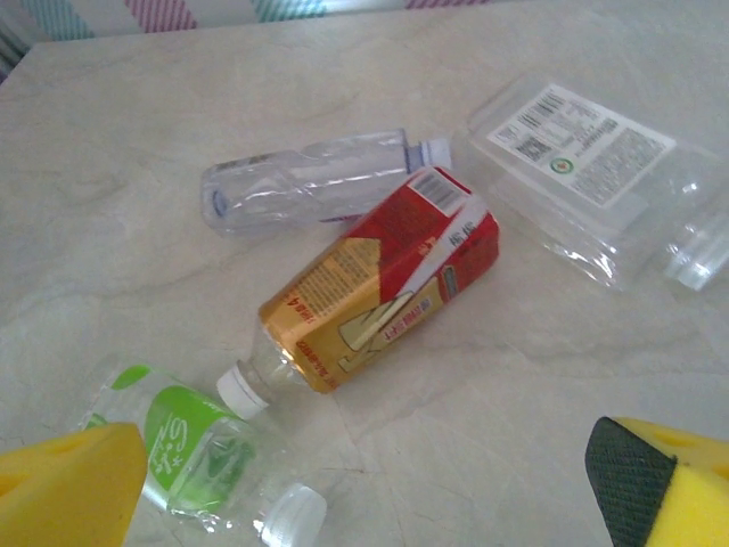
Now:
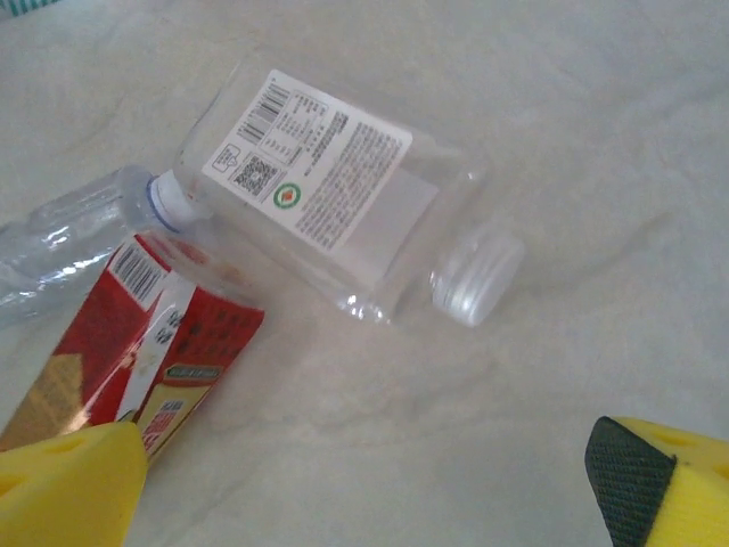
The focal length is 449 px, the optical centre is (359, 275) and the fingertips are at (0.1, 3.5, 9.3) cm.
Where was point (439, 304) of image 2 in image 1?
[672, 269]
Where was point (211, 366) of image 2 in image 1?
[457, 284]
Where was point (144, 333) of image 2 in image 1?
[443, 231]
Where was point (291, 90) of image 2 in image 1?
[566, 99]
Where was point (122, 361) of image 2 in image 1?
[421, 249]
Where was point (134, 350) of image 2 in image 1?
[432, 242]
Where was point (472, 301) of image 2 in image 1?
[708, 268]
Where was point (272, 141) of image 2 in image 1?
[548, 130]
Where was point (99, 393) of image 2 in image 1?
[392, 269]
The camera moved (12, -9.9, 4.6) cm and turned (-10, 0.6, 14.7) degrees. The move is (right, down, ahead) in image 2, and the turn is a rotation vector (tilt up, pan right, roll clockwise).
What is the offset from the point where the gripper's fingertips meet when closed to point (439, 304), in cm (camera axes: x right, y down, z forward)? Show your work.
Match in image 1: (672, 269)
Lens distortion: small
With the camera's turn undone = (672, 269) rotated by (10, -0.6, -14.7) degrees = (653, 109)
Parallax in x = 653 - 439 = 214 px
Pixels from centre = 653 - 359 = 294 px
Depth = (focal length · move right - pixels from centre · move ahead) / parallax = (449 · 12 - 294 · 4.6) / 214 = (5388 - 1352.4) / 214 = 4035.6 / 214 = 18.9 cm
Right of the camera = (x - centre x) · depth / focal length = (439 - 359) · 18.9 / 449 = 3.4 cm
Down from the camera = (y - centre y) · depth / focal length = (304 - 275) · 18.9 / 449 = 1.2 cm
Offset = (right, down, depth) - fingertips = (3.4, 1.2, 18.9) - (0.1, 3.5, 9.3) = (3.3, -2.3, 9.6) cm
Between the fingers? no
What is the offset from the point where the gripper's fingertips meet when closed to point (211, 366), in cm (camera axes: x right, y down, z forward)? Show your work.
Match in image 1: (457, 284)
Lens distortion: small
With the camera's turn undone = (457, 284) rotated by (10, -0.6, -14.7) degrees = (443, 181)
Parallax in x = 443 - 211 = 232 px
Pixels from centre = 443 - 359 = 84 px
Depth = (focal length · move right - pixels from centre · move ahead) / parallax = (449 · 12 - 84 · 4.6) / 232 = (5388 - 386.4) / 232 = 5001.6 / 232 = 21.6 cm
Right of the camera = (x - centre x) · depth / focal length = (211 - 359) · 21.6 / 449 = -7.1 cm
Down from the camera = (y - centre y) · depth / focal length = (366 - 275) · 21.6 / 449 = 4.4 cm
Offset = (right, down, depth) - fingertips = (-7.1, 4.4, 21.6) - (0.1, 3.5, 9.3) = (-7.2, 0.9, 12.3) cm
Between the fingers? no
